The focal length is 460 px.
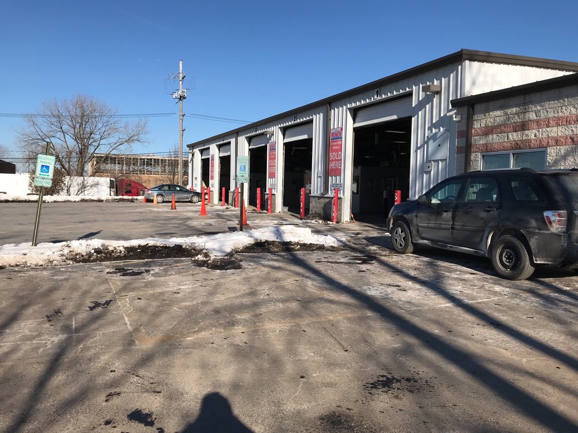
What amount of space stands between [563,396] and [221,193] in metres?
35.0

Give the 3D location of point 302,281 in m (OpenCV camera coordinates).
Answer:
(0.21, 1.04, 7.46)

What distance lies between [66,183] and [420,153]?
114 ft

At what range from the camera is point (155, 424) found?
3107 millimetres

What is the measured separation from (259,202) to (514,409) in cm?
2403

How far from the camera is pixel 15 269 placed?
26.2 feet

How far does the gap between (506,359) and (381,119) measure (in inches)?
523

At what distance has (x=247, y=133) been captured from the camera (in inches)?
1161

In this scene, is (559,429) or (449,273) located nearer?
(559,429)

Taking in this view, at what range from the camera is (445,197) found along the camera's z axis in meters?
9.12

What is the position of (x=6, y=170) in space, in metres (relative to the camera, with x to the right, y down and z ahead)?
(-38.88, -6.33, 64.00)

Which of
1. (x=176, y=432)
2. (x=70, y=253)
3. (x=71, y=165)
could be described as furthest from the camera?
(x=71, y=165)

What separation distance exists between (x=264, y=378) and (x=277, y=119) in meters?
22.2

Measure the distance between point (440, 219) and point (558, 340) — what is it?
4.38 metres

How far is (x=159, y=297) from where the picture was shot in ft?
21.0

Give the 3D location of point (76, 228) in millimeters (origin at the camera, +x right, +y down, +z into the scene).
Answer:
(-7136, 397, 15570)

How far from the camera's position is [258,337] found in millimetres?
4828

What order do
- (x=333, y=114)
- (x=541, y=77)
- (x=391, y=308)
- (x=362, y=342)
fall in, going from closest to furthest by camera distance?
(x=362, y=342), (x=391, y=308), (x=541, y=77), (x=333, y=114)

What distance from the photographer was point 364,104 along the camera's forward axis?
17.3 m

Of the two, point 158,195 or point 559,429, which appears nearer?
point 559,429

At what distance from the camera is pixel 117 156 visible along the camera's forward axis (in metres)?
50.0

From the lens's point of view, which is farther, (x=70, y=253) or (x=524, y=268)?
(x=70, y=253)

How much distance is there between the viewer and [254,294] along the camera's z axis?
662 cm
